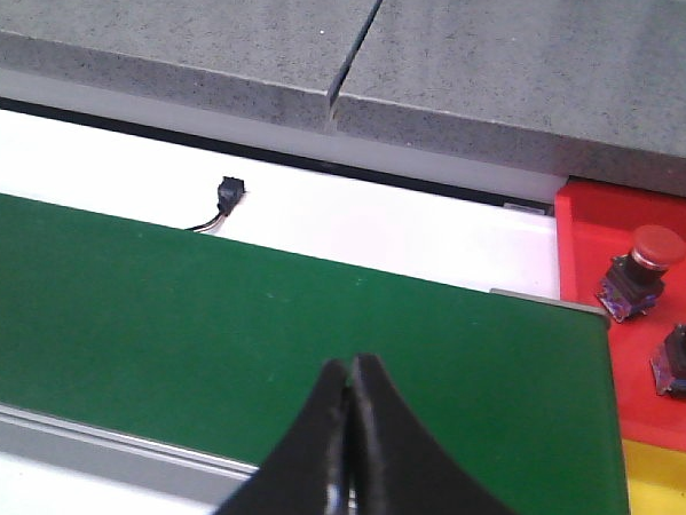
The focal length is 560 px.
Where along the depth axis is pixel (x=584, y=234), counting from the camera?
[1] 52 cm
[2] 82 cm
[1] 52 cm
Where along the depth axis is pixel (x=538, y=510), counting from the camera?
[1] 20 cm
[2] 41 cm
[3] 28 cm
[3] 28 cm
Where along the depth axis is pixel (x=417, y=107), counting from the camera?
[1] 12 cm
[2] 48 cm
[3] 24 cm
[4] 6 cm
[2] 48 cm
Where along the depth axis is pixel (x=176, y=97), counting from the camera?
[1] 121 cm
[2] 53 cm
[3] 80 cm
[4] 182 cm
[2] 53 cm
